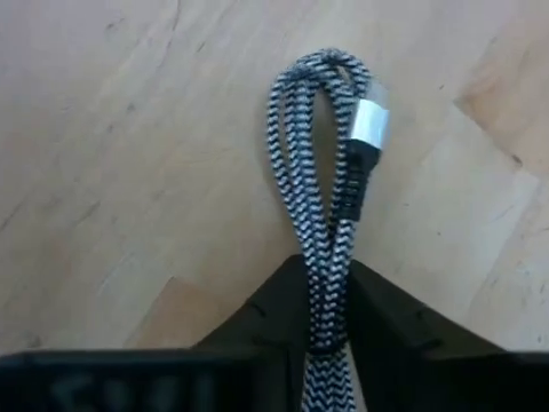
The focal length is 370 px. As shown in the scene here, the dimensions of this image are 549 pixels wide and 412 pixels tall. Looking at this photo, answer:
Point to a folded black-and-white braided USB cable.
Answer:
(318, 172)

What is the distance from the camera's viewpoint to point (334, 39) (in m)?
0.108

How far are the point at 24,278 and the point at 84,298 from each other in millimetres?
15

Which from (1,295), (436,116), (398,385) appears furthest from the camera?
(436,116)

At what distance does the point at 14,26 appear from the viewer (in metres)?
0.093

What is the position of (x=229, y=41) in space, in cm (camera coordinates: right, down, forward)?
(-1.2, -4.5, 10.2)

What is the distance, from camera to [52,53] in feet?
0.309

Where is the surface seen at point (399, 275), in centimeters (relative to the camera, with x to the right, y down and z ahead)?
(3.9, 2.1, 11.2)

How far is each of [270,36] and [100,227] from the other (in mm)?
69

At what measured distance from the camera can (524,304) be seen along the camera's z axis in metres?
0.121

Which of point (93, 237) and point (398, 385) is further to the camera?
point (93, 237)

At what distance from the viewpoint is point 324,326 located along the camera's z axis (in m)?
0.091

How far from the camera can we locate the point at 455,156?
4.56 inches

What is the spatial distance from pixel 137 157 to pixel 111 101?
0.016 meters

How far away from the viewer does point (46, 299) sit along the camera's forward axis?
9.5 centimetres

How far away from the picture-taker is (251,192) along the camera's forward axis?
0.104 meters

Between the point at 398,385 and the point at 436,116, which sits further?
the point at 436,116

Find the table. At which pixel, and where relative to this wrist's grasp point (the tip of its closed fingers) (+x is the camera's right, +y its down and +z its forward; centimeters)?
(94, 172), offset (-6.1, -2.9, -1.2)

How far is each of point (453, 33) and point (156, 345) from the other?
0.422 feet
